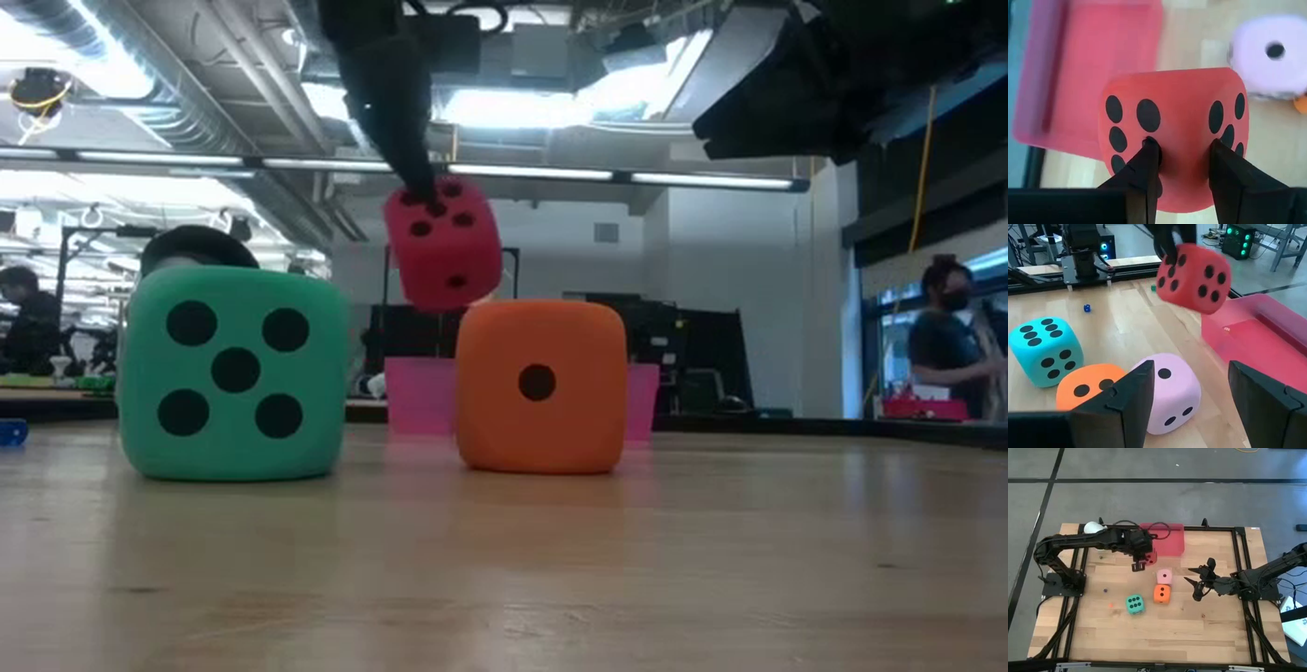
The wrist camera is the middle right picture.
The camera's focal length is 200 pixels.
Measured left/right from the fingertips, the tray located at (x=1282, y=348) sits 8.6 in right.
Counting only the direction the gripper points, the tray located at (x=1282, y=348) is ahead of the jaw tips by 11.8 in.
